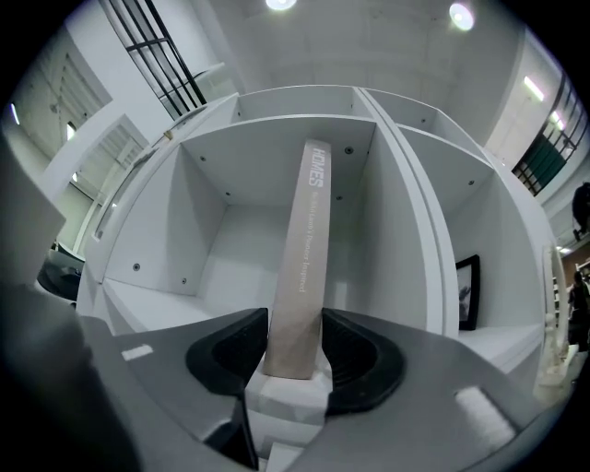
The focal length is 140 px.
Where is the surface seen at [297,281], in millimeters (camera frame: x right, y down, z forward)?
(2, 35, 108)

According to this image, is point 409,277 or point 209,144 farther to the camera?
point 209,144

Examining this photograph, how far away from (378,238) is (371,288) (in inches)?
2.71

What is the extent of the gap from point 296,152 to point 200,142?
214mm

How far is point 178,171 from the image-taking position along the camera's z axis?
0.788 feet

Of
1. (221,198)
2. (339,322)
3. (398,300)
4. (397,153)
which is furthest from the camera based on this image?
(221,198)

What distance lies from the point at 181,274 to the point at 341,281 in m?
0.379

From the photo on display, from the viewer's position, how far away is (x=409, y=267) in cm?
9.4

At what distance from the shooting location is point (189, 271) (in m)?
0.300

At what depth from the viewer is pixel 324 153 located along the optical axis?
156 mm

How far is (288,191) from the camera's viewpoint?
0.348 metres

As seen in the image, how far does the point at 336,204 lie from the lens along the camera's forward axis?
0.355m

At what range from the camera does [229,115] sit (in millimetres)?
344

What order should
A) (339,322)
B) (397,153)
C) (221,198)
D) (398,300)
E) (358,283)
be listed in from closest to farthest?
1. (339,322)
2. (398,300)
3. (397,153)
4. (358,283)
5. (221,198)

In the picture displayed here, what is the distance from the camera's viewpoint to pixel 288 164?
275mm

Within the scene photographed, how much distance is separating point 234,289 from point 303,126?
37.7 centimetres

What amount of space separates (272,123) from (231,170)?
160 millimetres

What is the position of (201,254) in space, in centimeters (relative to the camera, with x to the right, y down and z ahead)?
(-25.7, 4.8, 34.1)

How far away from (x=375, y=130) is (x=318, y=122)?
0.093m

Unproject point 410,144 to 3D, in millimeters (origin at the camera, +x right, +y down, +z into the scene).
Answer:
(198, -160, 170)

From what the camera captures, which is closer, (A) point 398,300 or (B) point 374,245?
(A) point 398,300

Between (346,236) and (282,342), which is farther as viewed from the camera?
(346,236)

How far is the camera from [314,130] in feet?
0.661
